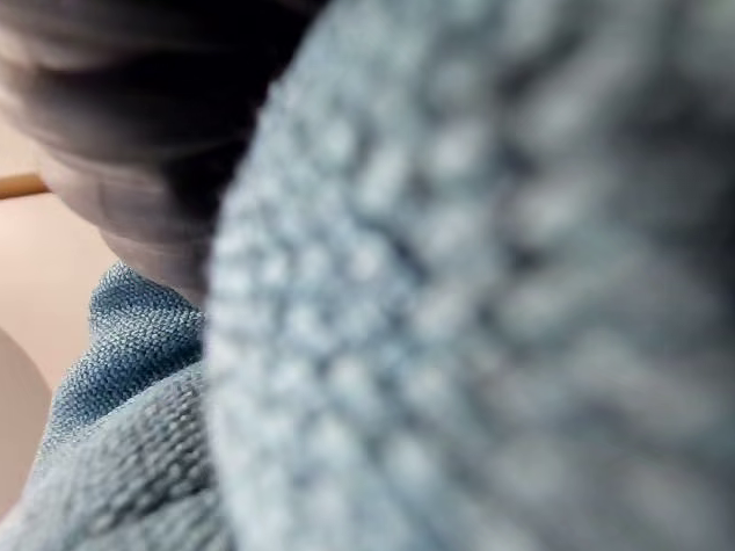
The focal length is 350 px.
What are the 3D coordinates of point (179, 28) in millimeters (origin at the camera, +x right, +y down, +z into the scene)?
(-17, -23, 33)

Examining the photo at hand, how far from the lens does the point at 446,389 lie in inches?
1.27

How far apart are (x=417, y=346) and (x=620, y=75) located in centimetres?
2.7

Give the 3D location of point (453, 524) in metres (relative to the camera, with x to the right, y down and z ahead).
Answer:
(0.007, 0.021, 0.029)

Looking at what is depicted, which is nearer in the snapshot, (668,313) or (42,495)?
(668,313)

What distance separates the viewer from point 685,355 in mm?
26

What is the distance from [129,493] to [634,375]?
5.5cm

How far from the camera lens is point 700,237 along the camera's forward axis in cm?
2.6

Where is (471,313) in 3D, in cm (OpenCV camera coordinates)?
(1.0, 0.4, 3.2)

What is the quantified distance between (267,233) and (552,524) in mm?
40

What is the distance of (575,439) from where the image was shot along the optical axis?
2.8 cm

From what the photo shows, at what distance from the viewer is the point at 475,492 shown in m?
0.030

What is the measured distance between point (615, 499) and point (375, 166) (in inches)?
1.36

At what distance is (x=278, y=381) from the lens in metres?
0.040

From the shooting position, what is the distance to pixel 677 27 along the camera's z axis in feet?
0.086

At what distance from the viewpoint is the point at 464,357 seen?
0.032 metres

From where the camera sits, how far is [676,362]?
26 mm
